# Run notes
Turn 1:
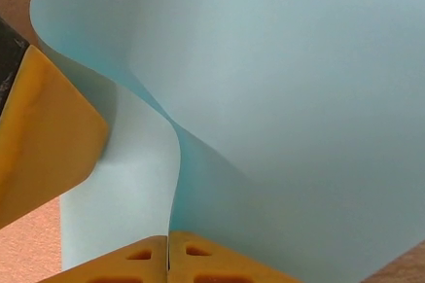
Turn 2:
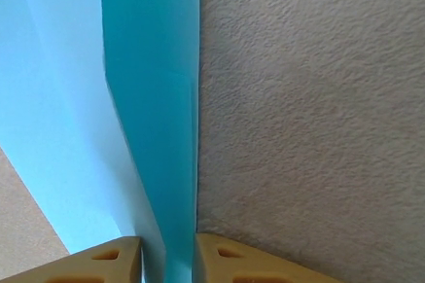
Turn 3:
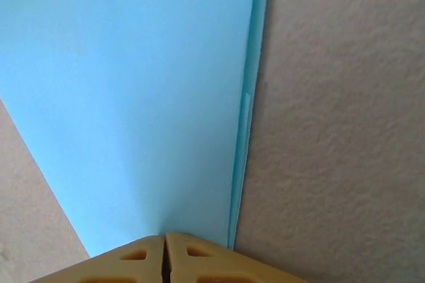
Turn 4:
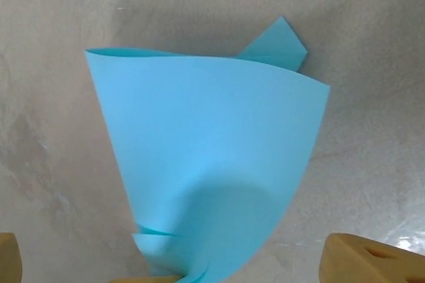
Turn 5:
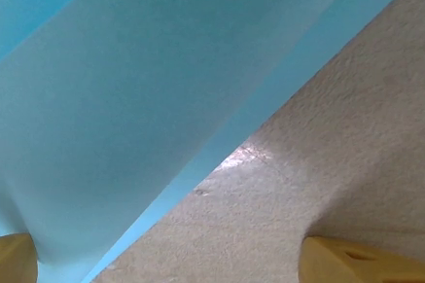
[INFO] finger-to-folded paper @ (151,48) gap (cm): 5.1
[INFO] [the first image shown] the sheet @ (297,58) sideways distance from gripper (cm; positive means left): -2.6
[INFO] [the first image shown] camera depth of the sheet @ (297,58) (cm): 7.8
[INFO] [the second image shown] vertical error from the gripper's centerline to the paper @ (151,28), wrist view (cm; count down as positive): -5.4
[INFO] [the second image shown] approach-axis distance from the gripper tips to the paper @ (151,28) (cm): 0.6
